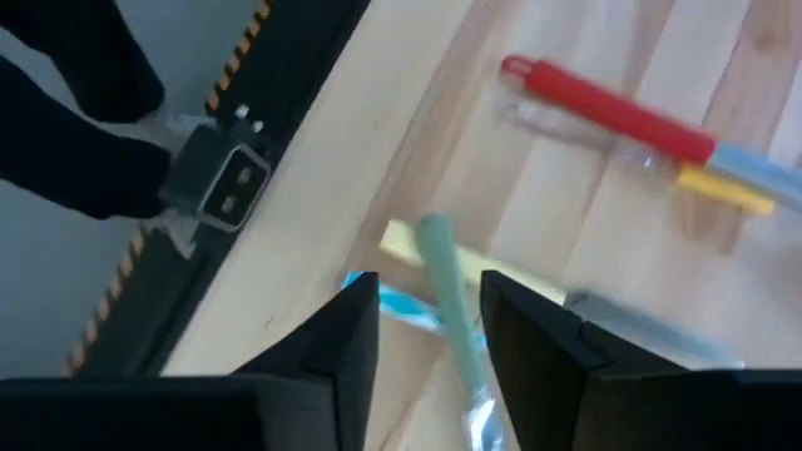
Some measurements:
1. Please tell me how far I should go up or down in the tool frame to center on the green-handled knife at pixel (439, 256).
Move 4.0cm down.
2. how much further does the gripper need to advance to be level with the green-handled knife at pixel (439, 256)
Still 10.9cm.
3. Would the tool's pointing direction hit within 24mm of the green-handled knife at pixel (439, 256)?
No.
